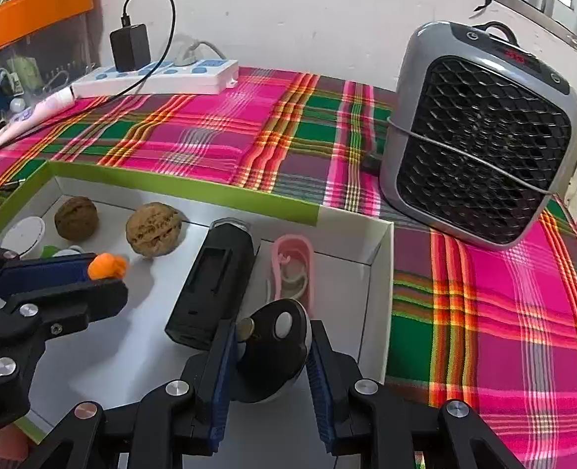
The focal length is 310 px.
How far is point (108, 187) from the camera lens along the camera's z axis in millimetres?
173

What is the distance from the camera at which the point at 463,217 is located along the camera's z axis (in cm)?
16.6

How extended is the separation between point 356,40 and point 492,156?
353mm

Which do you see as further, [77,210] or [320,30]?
[320,30]

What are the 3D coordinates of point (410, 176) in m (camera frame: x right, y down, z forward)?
(0.072, -0.035, 0.169)

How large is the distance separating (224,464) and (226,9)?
54.6cm

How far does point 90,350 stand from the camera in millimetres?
120

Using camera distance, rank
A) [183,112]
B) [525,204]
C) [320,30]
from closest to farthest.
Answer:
[525,204], [183,112], [320,30]

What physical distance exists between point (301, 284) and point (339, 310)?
25mm

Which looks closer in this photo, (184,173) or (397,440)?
(397,440)

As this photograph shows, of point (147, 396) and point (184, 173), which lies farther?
point (184, 173)

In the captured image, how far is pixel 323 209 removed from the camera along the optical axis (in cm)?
14.7

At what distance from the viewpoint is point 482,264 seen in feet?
0.569

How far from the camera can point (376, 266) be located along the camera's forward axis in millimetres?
151

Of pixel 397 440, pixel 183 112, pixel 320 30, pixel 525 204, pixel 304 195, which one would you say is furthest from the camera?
pixel 320 30

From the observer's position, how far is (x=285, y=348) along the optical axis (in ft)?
0.314

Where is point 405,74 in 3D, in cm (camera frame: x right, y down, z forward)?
(6.7, -9.0, 14.7)

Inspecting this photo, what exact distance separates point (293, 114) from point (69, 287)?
0.262 metres

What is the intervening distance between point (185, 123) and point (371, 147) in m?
0.176

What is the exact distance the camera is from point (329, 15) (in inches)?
14.50

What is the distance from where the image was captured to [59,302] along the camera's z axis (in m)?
0.087

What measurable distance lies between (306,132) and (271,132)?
0.032 m

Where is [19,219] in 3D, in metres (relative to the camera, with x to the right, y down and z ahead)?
(-0.188, -0.014, 0.153)
